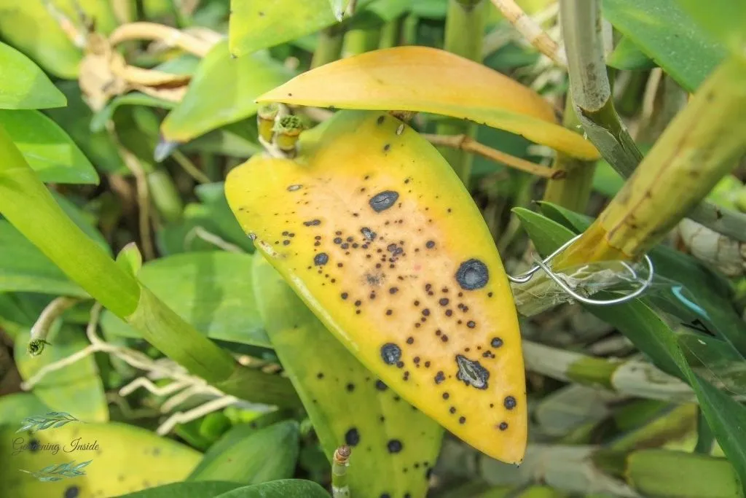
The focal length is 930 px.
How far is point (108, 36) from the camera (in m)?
0.359
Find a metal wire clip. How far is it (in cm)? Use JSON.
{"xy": [572, 292], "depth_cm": 23.3}
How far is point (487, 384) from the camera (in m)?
0.225
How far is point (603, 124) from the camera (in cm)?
23.4
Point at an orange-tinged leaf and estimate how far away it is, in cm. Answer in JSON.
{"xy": [395, 270], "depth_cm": 23.8}
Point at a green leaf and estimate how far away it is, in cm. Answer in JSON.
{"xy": [204, 296], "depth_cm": 31.6}
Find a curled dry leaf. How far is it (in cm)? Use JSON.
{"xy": [130, 78], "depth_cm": 34.7}
